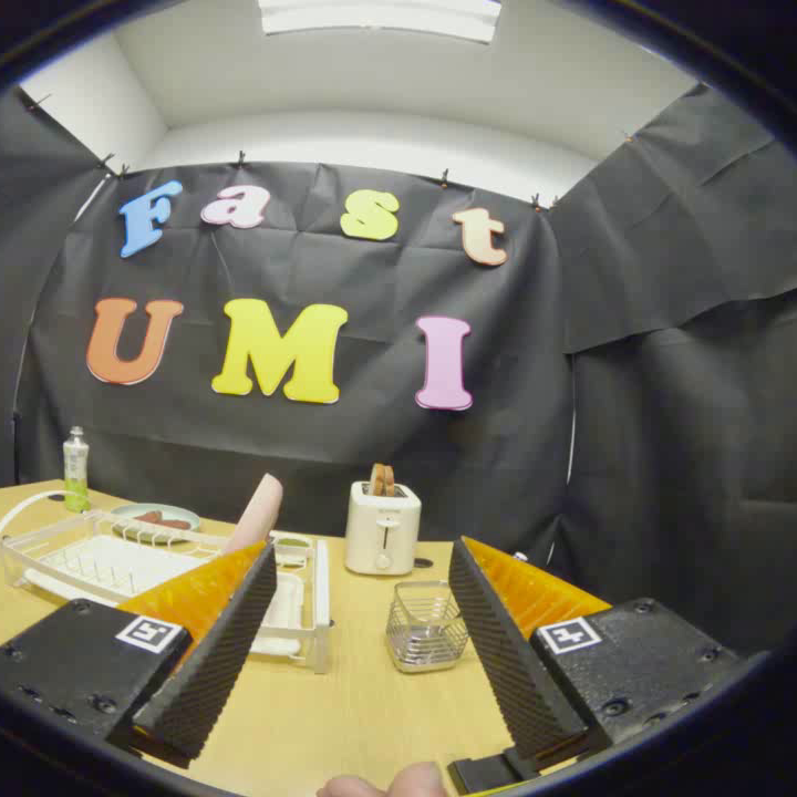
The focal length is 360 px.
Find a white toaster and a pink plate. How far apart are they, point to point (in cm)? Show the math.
White toaster: at (380, 527), depth ≈ 56.7 cm
Pink plate: at (260, 513), depth ≈ 36.1 cm
Difference across the image ≈ 16.9 cm
Depth difference = 56.7 − 36.1 = 20.6 cm
Distance = √(difference across the image² + depth difference²) = √(16.9² + 20.6²) = 26.6 cm
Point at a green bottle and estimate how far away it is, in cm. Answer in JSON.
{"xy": [74, 468], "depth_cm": 55.4}
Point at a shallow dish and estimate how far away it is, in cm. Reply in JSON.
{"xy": [154, 516], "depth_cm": 65.4}
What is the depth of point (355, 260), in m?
1.008
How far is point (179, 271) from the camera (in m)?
0.902
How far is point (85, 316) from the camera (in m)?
0.811
